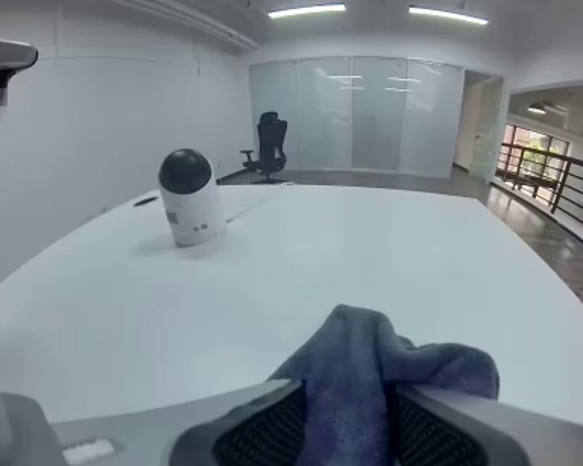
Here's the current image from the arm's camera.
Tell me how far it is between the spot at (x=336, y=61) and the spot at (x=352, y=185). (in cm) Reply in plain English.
The Euclidean distance from the spot at (x=336, y=61) to the spot at (x=352, y=185) measures 235.4 centimeters.
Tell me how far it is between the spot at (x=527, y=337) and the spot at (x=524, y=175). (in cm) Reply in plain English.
The Euclidean distance from the spot at (x=527, y=337) to the spot at (x=524, y=175) measures 533.9 centimeters.
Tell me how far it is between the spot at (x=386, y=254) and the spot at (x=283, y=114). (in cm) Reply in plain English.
The Euclidean distance from the spot at (x=386, y=254) to the spot at (x=283, y=114) measures 467.3 centimeters.
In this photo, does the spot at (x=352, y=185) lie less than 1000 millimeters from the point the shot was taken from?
No.
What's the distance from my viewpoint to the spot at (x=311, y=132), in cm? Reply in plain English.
In camera coordinates, the spot at (x=311, y=132) has a depth of 427.0 centimeters.
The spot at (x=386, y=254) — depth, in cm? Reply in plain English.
From the lens, the spot at (x=386, y=254) is about 22.2 centimeters away.
